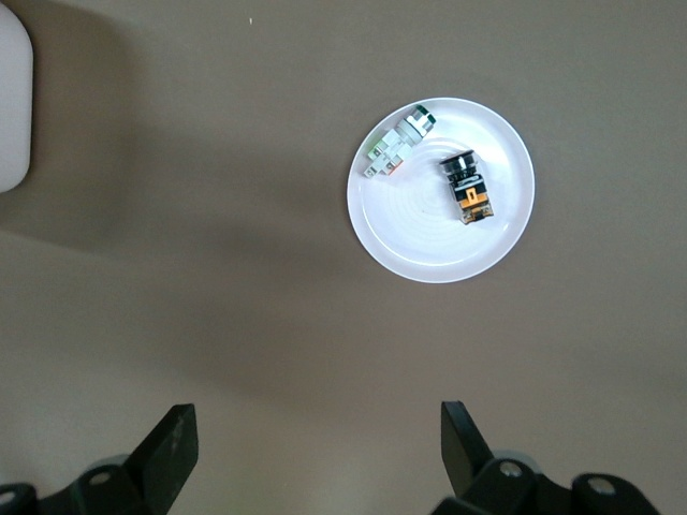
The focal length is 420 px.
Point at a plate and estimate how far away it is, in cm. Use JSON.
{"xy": [404, 211], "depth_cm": 43.7}
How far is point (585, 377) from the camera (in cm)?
46.5
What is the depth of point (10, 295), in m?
0.511
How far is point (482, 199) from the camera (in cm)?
39.7
